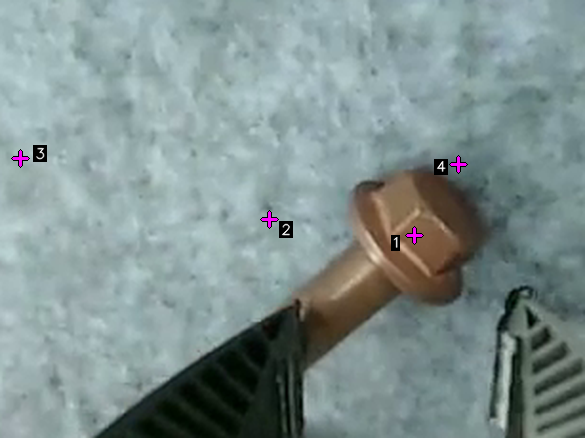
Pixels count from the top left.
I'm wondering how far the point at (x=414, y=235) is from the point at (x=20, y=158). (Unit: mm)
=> 59
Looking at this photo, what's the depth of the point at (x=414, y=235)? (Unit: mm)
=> 110
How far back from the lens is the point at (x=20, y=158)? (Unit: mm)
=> 129
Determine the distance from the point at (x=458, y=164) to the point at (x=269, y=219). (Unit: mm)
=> 29
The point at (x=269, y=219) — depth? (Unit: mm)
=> 127
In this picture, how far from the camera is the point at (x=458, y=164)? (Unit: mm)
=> 119
